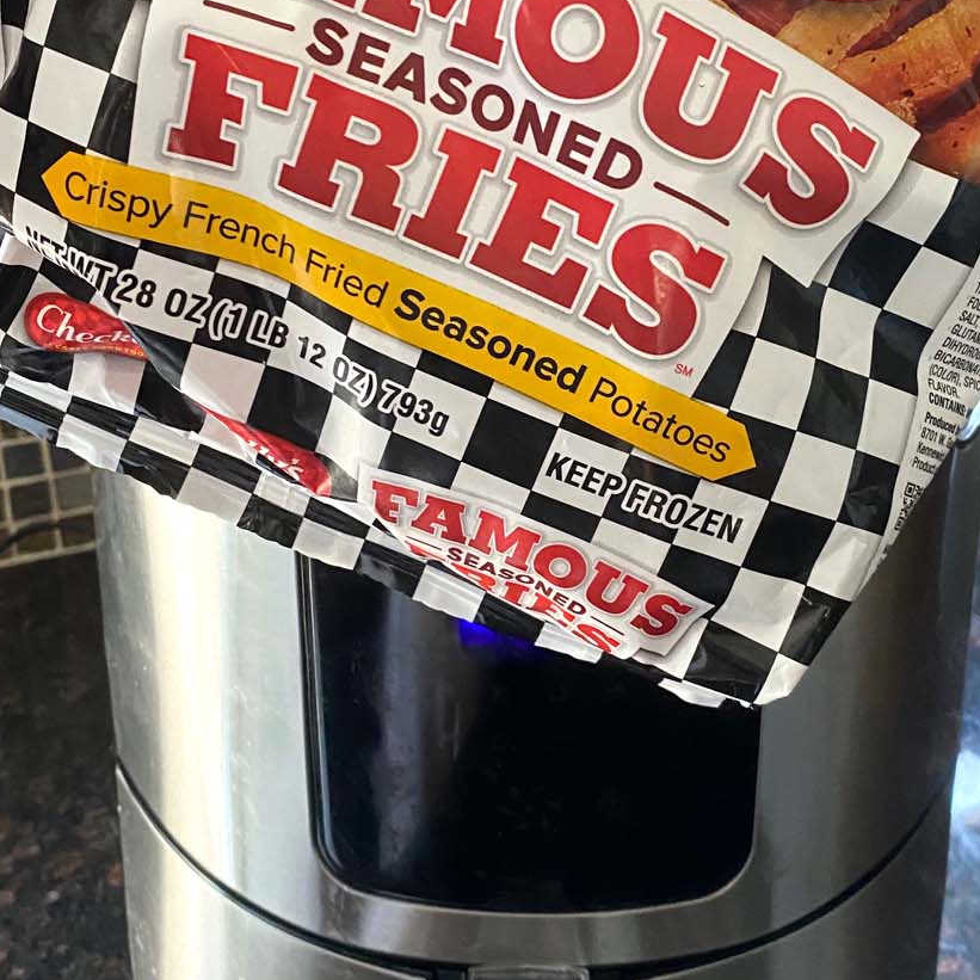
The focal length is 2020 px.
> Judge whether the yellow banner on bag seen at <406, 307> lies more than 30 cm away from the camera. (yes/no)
yes
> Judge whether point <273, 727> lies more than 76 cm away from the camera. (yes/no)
no
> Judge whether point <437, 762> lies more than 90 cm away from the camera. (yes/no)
no
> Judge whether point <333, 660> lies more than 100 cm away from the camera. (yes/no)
no
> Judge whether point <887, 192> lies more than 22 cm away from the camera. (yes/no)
yes
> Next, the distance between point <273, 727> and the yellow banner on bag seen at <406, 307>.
14.4 cm
